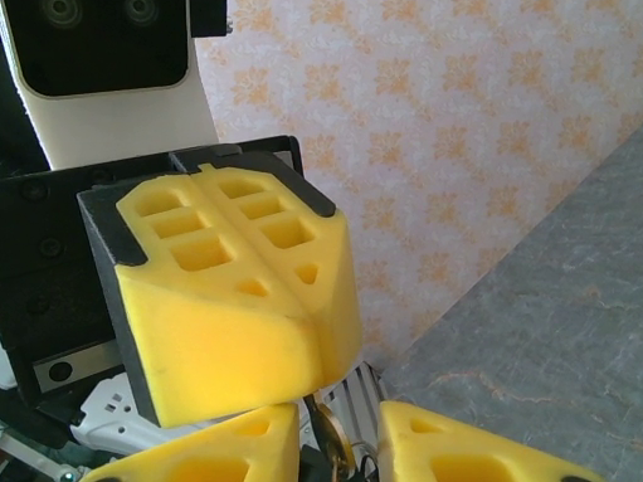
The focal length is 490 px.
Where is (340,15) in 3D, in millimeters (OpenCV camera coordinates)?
(25, -289, 628)

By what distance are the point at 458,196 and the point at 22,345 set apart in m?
0.652

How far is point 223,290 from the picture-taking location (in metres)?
0.088

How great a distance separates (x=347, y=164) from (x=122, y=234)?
0.599 meters

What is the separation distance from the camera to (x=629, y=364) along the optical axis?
0.429 metres

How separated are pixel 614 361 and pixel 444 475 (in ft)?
1.488

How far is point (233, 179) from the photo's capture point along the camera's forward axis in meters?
0.123

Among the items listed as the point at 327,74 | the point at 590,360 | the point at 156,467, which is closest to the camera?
the point at 156,467

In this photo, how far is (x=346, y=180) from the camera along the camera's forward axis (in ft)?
2.266

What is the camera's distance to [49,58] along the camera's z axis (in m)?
0.121

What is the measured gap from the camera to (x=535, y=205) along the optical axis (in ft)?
2.393

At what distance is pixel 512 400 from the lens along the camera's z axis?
50.3 cm

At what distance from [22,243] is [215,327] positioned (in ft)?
0.232

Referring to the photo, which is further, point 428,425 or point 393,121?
point 393,121

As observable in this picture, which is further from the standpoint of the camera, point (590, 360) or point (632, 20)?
point (632, 20)

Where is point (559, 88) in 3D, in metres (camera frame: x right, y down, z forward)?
(0.338, -0.216, 0.682)

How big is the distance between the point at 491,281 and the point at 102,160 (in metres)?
0.615

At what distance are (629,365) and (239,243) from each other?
1.487 ft

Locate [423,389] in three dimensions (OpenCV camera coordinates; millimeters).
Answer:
(130, 189, 624)

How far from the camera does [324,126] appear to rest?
0.666 meters

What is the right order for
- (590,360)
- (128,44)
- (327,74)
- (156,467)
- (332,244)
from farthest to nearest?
1. (327,74)
2. (590,360)
3. (128,44)
4. (332,244)
5. (156,467)

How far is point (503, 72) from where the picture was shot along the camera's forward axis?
0.668 meters

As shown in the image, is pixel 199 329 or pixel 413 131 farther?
pixel 413 131
